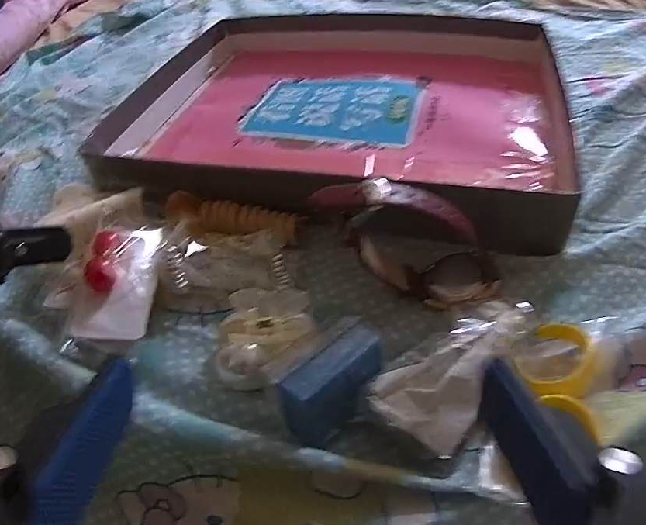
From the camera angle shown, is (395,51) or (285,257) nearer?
(285,257)

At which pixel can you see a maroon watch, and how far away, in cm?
[413, 237], 24.3 cm

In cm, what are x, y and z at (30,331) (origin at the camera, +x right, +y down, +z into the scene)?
(-15.2, 3.8, 21.4)

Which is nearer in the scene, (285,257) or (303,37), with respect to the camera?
(285,257)

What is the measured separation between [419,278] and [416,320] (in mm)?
22

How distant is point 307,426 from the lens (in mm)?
162

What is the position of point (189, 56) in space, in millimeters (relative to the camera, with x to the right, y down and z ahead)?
(-116, -180, 377)

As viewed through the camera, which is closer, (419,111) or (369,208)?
(369,208)

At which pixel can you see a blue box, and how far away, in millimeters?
(332, 381), 162 millimeters

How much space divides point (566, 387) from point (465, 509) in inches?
2.30

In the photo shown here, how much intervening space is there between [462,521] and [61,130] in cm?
45.5

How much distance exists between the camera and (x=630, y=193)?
243 millimetres

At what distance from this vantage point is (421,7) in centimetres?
45.7

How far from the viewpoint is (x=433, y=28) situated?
0.36 meters

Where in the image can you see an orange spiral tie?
(227, 215)

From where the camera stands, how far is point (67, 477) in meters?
0.08

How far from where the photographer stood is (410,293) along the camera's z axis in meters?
0.22

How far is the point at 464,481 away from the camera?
0.15 metres

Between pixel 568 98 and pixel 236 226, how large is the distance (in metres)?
0.21

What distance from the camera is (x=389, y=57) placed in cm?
37.8

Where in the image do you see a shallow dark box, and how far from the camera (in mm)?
(564, 160), 240 mm
